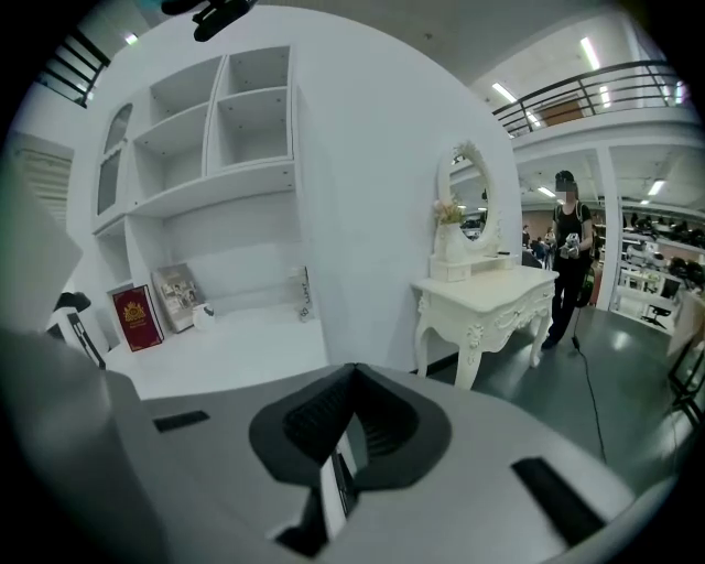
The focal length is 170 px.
Operator: Is the spot at pixel (480, 384) in front of the spot at pixel (303, 357), as seen from the camera? Yes or no?
Robot: No.
Operator: Camera-to-spot at pixel (499, 239) range? In cm, please.
Robot: 100.6cm.
Operator: What distance separates the spot at pixel (431, 261) from the camera? In cm, please.
Robot: 91.8cm.
Operator: What's the depth of the spot at pixel (384, 297) in this frame? In cm, please.
Robot: 90.5cm.
Operator: Looking at this photo, what's the depth of the spot at pixel (386, 316)? In cm, please.
Robot: 93.0cm.
Operator: Checking: how far is the spot at pixel (216, 196) from my camera right now? In cm, please.
Robot: 52.1cm.
Operator: How much is the distance from the spot at pixel (480, 384) to the spot at pixel (384, 297)? In cm, please.
Robot: 101.0cm.
